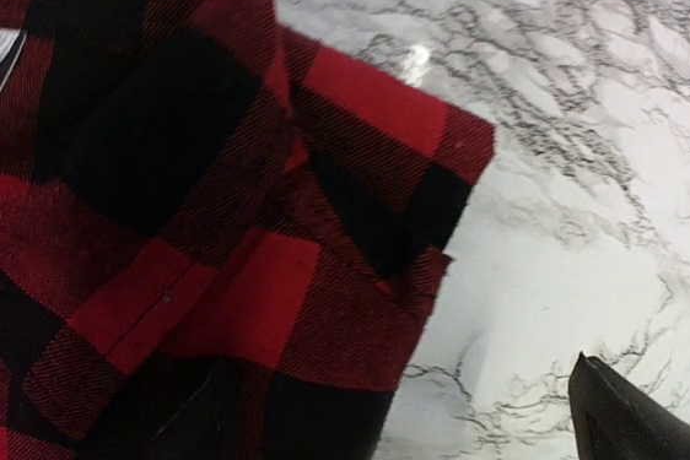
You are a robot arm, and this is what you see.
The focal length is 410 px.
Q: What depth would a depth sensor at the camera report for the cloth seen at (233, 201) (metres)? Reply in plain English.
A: It's 0.086 metres away.
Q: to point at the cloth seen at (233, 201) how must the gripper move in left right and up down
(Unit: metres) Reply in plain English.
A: The move is 0.038 metres left and 0.046 metres up.
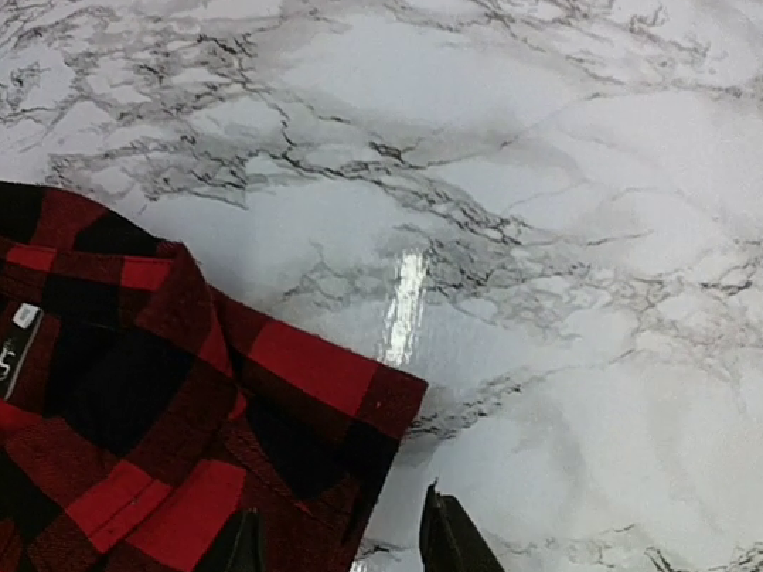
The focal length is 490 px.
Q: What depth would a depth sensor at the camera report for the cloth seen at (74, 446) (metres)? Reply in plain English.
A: It's 0.133 metres away.
